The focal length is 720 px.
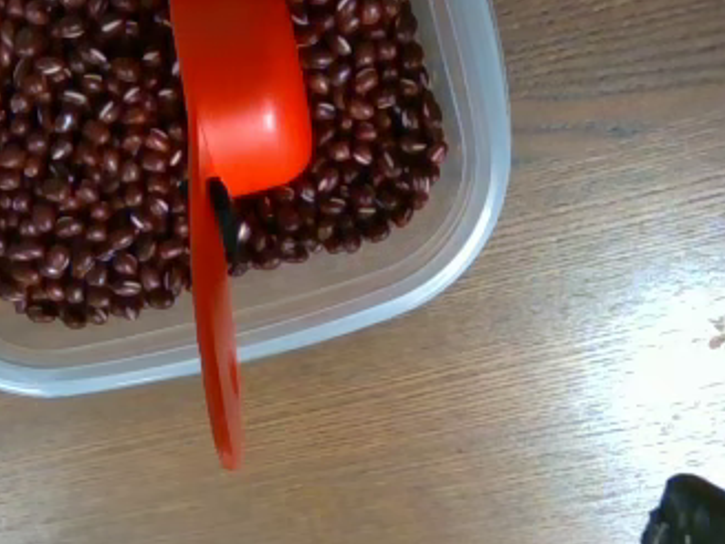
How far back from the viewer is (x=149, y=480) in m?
0.289

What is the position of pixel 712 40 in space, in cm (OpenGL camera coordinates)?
(10.9, 7.2, -22.7)

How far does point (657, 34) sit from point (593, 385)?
0.414ft

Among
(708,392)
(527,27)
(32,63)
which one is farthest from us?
(708,392)

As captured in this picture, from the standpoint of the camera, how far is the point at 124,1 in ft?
0.566

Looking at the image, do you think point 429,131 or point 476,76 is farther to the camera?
point 429,131

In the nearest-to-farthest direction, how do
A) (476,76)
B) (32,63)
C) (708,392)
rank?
1. (476,76)
2. (32,63)
3. (708,392)

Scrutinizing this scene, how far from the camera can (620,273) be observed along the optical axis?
0.257 m

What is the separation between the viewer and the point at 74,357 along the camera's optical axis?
188 mm

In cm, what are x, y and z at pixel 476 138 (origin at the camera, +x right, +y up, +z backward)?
(2.5, 3.0, -16.2)

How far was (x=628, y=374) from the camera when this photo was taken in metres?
0.273

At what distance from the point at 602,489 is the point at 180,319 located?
0.189 metres

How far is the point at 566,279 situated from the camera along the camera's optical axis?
25.8cm

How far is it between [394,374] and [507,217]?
72 mm

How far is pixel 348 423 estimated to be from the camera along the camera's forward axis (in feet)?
0.915

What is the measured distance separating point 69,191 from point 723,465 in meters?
0.259

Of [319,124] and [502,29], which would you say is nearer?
[319,124]

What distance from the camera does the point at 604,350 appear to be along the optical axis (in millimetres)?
269

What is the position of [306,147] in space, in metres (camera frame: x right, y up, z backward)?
(-0.014, 0.031, -0.178)

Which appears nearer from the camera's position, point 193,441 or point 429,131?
point 429,131

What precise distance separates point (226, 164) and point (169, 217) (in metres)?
0.030

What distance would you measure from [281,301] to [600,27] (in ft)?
0.432

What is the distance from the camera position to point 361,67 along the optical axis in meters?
0.181
